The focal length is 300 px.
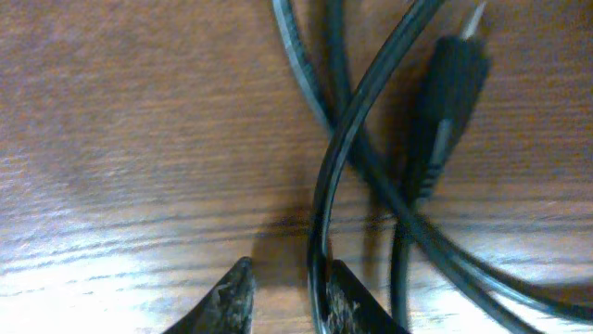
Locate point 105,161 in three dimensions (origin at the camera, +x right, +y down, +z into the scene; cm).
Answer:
(-6.0, -0.2, 9.3)

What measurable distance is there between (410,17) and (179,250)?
0.10m

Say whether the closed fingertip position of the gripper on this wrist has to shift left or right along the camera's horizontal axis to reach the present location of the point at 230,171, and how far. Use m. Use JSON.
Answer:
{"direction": "left", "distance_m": 0.020}

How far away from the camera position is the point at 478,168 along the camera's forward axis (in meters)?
0.10

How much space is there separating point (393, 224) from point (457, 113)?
0.04 meters

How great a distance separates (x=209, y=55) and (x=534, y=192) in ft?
0.37

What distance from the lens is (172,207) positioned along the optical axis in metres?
0.10

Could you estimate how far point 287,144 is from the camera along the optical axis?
9.4cm

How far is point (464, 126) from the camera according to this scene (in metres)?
0.09

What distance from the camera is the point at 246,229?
9.8 cm

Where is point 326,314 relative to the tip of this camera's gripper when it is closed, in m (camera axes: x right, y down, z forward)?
(0.011, 0.015, 0.005)

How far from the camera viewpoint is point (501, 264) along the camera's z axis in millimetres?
102

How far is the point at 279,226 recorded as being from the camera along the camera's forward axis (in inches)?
3.86

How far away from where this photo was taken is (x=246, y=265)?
0.09 meters

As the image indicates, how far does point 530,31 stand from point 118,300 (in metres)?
0.16

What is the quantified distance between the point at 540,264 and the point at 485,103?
6.0 centimetres

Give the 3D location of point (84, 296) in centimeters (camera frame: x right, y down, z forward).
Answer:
(-7.1, 4.3, 9.9)

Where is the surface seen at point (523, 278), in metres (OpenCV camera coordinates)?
(0.078, 0.039, 0.103)

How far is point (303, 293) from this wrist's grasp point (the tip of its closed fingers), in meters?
0.01

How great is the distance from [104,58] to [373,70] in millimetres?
80

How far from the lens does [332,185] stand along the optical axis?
0.09m
